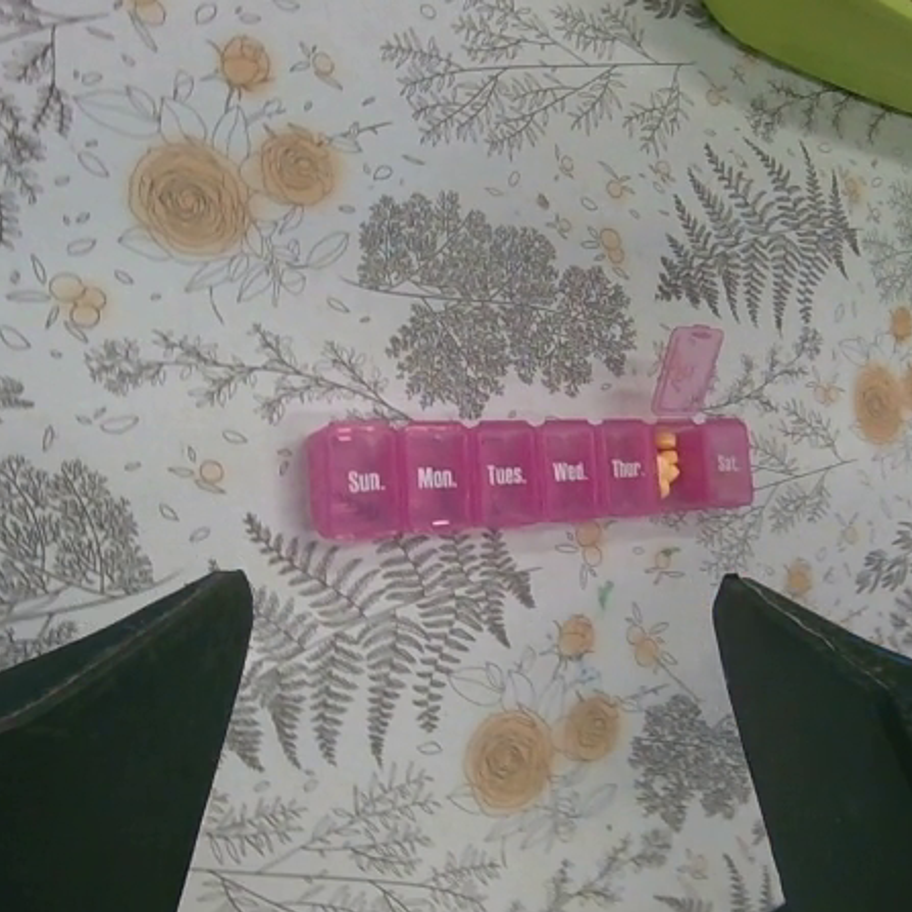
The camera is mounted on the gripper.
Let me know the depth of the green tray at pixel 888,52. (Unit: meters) Around 0.381 meters
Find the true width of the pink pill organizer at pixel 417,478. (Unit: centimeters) Around 3.8 centimeters
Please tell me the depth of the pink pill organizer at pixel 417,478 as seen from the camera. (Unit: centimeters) Around 27.9 centimeters
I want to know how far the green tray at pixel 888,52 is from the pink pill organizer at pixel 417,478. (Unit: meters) Around 0.318 meters
